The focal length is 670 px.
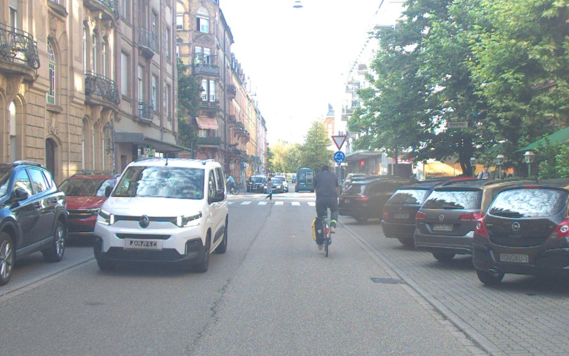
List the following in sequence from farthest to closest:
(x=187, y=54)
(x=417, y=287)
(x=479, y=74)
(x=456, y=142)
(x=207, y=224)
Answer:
(x=187, y=54)
(x=456, y=142)
(x=479, y=74)
(x=207, y=224)
(x=417, y=287)

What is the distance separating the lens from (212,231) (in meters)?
11.3

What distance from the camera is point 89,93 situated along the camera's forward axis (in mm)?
25474

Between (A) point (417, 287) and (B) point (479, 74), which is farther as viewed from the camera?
(B) point (479, 74)

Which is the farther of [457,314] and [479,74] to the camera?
[479,74]

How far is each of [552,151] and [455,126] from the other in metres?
12.6

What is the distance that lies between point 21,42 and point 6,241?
12.3m

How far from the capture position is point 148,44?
1456 inches

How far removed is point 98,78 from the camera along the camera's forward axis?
28.1 meters

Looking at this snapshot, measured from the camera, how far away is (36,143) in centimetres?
2069

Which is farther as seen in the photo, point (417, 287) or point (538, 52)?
point (538, 52)

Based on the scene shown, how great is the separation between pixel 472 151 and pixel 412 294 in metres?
24.6

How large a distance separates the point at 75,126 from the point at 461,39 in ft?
49.8

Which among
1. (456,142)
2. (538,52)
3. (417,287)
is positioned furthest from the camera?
(456,142)

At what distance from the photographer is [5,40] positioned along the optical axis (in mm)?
18686

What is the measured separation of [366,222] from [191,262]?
1390 cm

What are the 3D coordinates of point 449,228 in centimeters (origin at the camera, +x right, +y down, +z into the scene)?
(288, 83, 1156)

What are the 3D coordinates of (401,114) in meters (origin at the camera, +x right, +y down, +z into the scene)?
(6.45, -3.35, 36.63)

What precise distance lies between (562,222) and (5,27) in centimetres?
1585

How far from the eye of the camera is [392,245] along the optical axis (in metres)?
15.3

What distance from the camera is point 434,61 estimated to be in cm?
2696

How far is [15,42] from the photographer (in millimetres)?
19111

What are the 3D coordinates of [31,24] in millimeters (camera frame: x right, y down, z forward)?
(-7582, -4391, 20289)
